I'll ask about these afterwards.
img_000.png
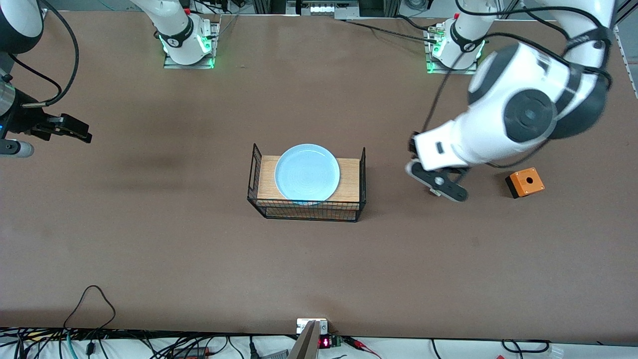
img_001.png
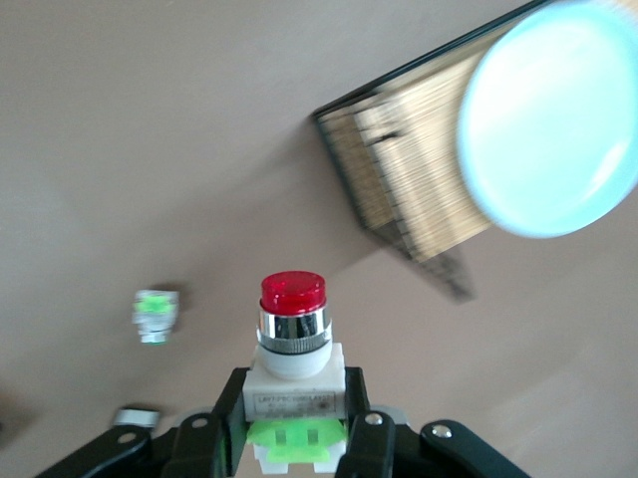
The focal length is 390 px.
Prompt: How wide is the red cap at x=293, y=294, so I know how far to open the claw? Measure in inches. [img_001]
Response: 0.9 inches.

